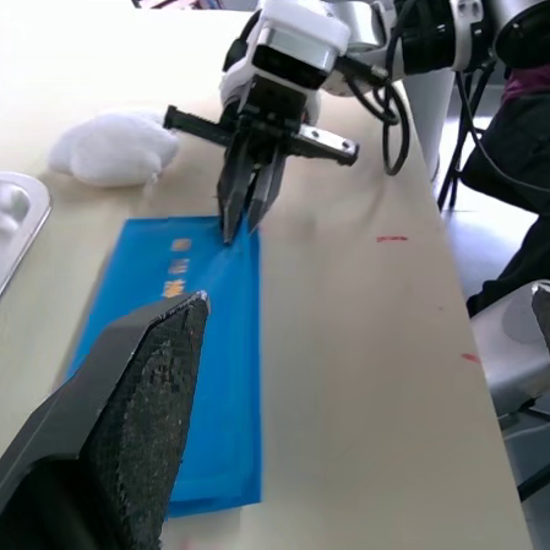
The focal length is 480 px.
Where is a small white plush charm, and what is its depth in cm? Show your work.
Location: (116, 148)
Endpoints: (49, 155), (178, 145)
Apparent size = sqrt((178 - 49)**2 + (155 - 145)**2) = 129 px
Physical size ~ 9.3 cm
Distance from the camera = focal length * physical size / apparent size = 480 * 9.3 / 129 = 34.6 cm
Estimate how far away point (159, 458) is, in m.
0.07
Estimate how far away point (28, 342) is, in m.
0.25
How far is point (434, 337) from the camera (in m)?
0.25
